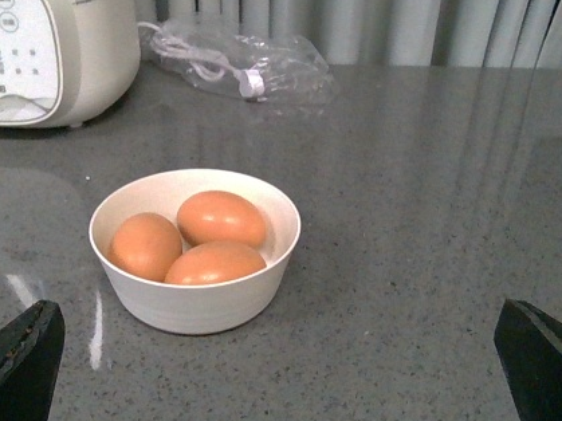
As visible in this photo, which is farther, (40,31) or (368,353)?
(40,31)

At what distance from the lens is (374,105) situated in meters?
0.61

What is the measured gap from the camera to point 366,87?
2.152ft

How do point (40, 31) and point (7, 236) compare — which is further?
point (40, 31)

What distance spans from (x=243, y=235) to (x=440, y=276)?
12.9cm

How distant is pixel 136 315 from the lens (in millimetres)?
288

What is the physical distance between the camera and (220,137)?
0.51m

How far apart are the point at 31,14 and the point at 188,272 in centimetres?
28.3

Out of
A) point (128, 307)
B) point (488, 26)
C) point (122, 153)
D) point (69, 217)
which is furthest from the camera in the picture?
point (488, 26)

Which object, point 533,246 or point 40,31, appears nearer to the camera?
point 533,246

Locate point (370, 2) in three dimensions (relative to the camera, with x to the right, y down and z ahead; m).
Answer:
(0.117, -0.275, 0.709)

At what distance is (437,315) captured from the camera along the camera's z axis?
1.045 feet

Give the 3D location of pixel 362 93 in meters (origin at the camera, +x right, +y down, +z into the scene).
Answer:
(0.095, -0.139, 0.641)

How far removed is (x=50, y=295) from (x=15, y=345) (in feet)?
0.81

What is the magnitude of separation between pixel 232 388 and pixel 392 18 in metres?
0.60

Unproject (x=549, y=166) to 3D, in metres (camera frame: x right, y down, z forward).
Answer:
(0.235, -0.039, 0.494)

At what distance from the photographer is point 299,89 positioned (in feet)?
1.96

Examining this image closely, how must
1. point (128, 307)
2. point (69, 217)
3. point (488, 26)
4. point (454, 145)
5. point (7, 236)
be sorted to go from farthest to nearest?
1. point (488, 26)
2. point (454, 145)
3. point (69, 217)
4. point (7, 236)
5. point (128, 307)

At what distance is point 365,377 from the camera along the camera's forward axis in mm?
275

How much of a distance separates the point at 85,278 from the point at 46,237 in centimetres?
5.7

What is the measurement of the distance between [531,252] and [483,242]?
3.1cm

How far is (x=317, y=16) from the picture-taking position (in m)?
0.72

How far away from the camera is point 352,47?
0.73 metres
